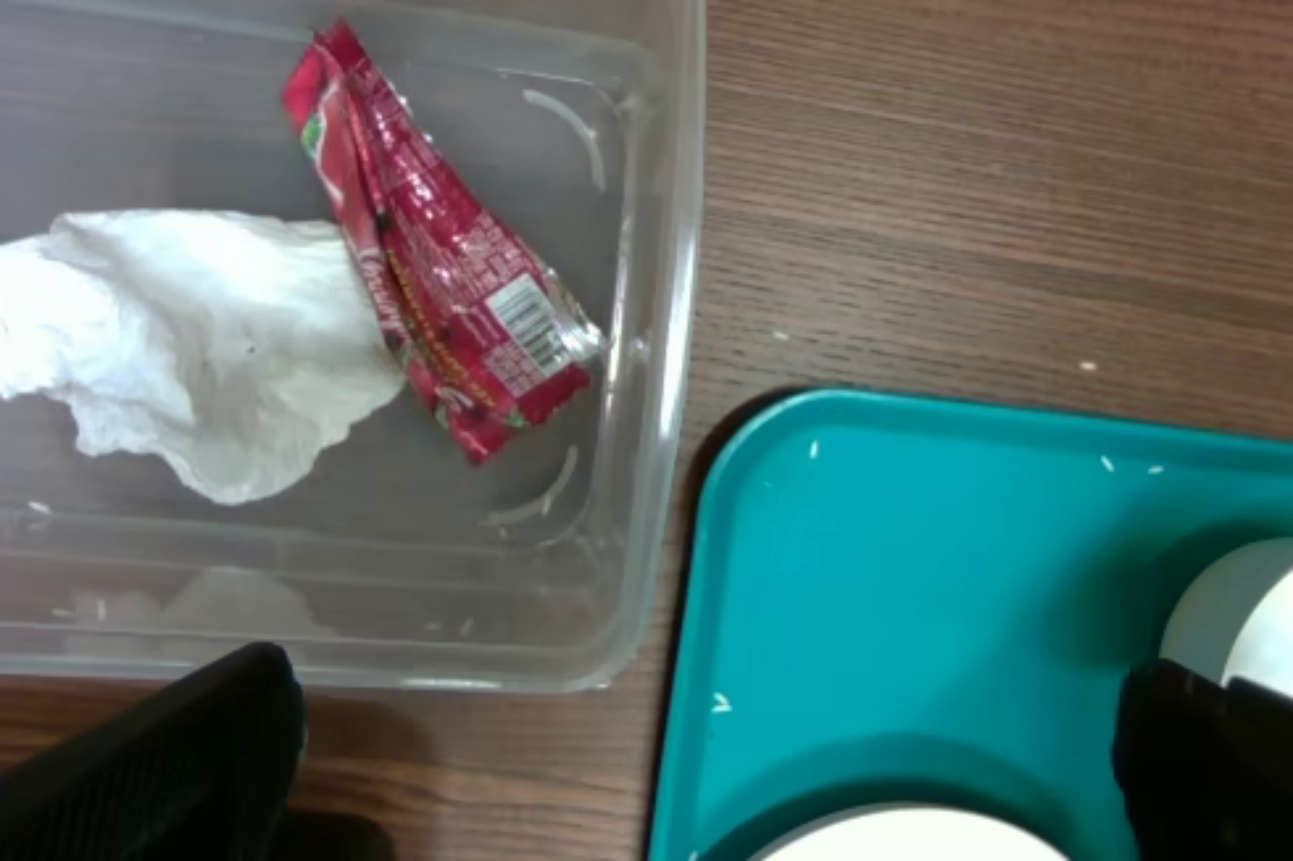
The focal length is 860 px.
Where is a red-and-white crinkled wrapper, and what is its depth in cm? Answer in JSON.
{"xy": [493, 338], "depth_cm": 27.9}
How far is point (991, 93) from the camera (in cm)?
31.6
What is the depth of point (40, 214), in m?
0.275
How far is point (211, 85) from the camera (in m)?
0.278
